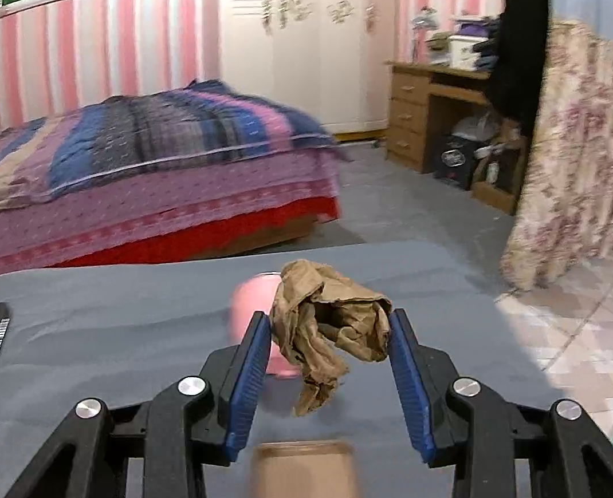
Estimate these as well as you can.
the grey table near (109, 328) depth estimate	0.34 metres
distance camera to the point at (596, 117)	0.80 metres
the point at (393, 143) range from camera	2.43 metres
